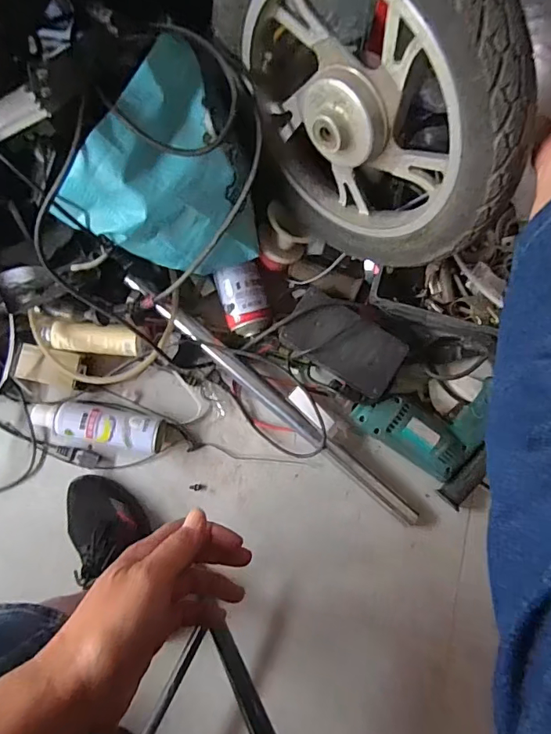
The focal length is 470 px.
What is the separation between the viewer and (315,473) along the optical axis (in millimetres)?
705

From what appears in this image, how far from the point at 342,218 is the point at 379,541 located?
46.1cm

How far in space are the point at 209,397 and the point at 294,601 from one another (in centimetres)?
33.2

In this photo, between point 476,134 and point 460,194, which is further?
point 460,194

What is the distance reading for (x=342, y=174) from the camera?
0.541 m

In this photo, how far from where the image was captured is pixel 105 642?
0.760 feet

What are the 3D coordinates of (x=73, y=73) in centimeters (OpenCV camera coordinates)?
(-20.6, -30.0, 47.8)

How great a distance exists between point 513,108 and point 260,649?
2.367 ft

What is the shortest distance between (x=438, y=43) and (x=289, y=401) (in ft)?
1.501

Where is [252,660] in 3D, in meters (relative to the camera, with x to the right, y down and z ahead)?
(-0.034, 0.427, 0.683)

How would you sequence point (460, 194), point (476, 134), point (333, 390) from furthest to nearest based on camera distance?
1. point (333, 390)
2. point (460, 194)
3. point (476, 134)

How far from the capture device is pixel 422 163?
44.7cm

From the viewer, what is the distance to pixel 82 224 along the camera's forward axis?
538mm

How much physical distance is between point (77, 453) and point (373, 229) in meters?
0.522

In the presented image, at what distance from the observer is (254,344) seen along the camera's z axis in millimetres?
680

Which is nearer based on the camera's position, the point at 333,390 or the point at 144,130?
the point at 144,130

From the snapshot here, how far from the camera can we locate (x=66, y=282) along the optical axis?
0.570 meters

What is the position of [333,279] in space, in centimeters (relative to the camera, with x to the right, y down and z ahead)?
(8.3, -12.6, 67.4)

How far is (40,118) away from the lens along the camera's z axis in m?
0.458

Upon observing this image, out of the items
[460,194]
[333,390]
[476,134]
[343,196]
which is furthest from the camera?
[333,390]

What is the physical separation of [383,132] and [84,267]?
37.1 cm

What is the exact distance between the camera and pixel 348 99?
1.430 ft

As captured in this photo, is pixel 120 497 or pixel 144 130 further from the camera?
pixel 120 497
